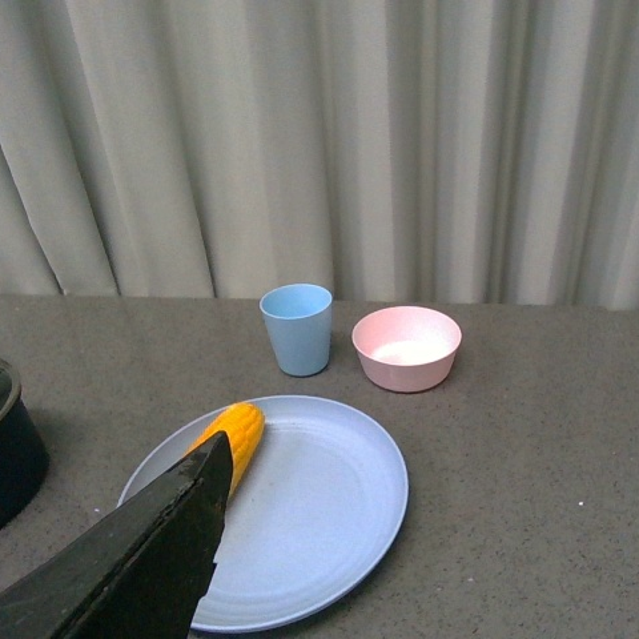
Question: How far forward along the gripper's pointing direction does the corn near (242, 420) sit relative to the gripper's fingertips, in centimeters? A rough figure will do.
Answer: 29 cm

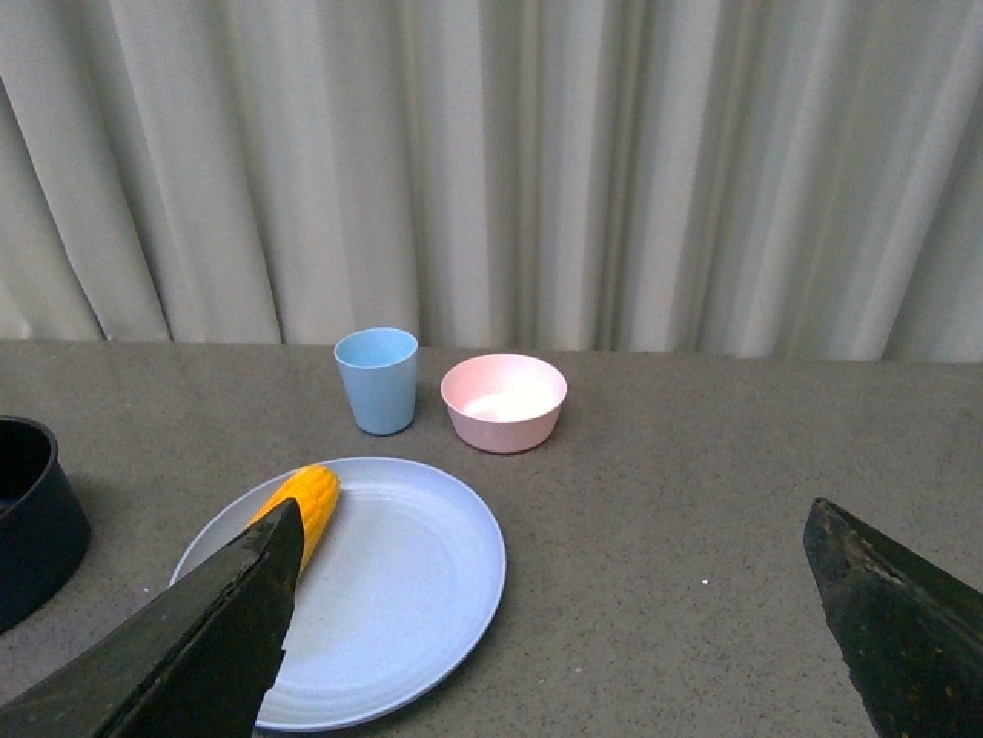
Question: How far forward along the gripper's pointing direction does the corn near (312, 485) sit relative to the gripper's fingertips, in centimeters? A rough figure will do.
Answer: 28 cm

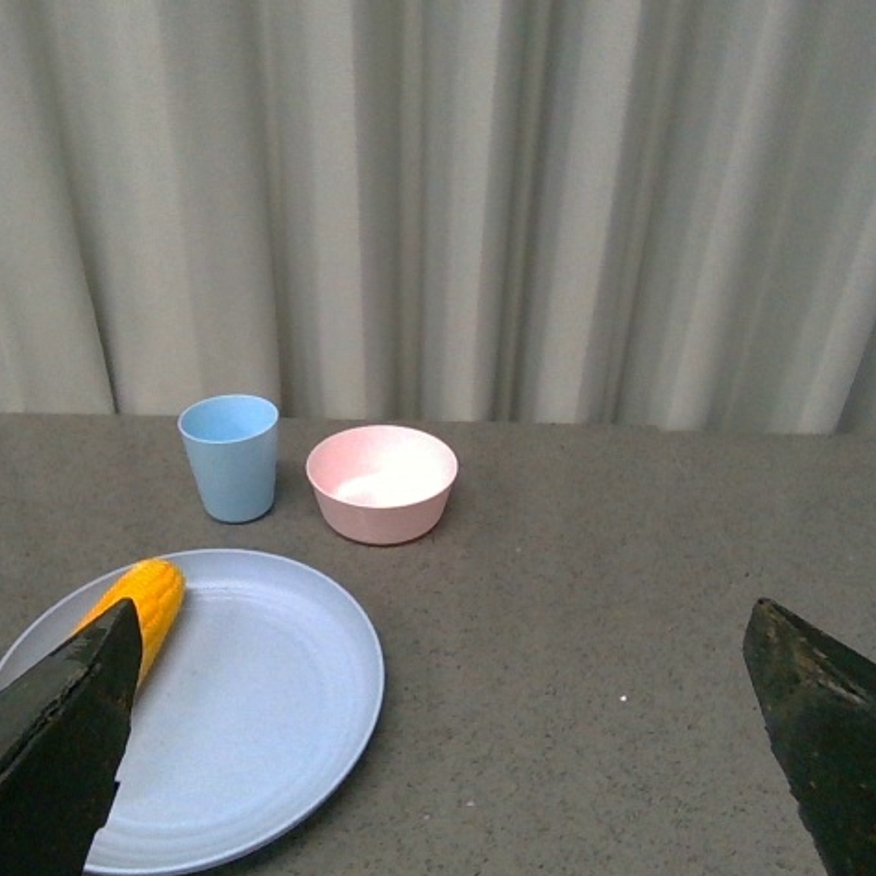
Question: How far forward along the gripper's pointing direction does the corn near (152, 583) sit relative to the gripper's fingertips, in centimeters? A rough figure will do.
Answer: 29 cm

